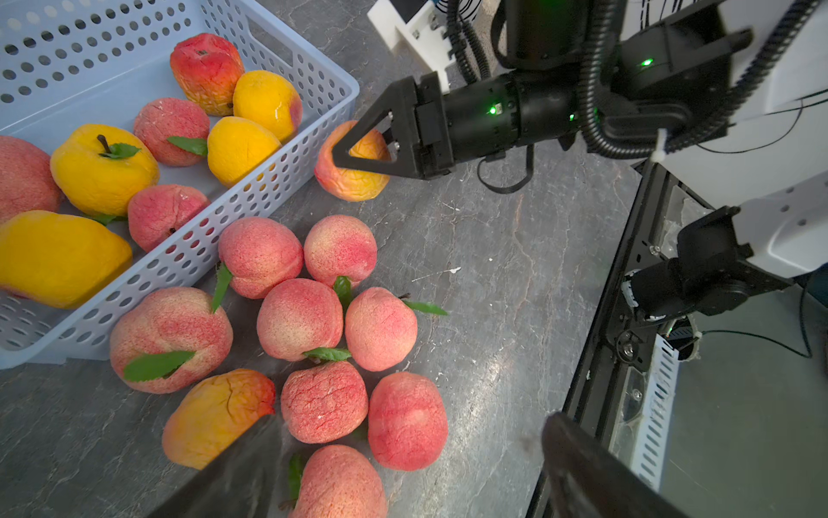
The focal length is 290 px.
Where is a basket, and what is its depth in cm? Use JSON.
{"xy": [84, 52], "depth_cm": 29.8}
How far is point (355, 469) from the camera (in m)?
0.214
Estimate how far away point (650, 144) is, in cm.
20.2
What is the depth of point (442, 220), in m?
0.384
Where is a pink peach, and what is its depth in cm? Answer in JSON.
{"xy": [260, 249], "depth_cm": 24.2}
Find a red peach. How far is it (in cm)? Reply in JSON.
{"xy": [406, 411], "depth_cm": 22.9}
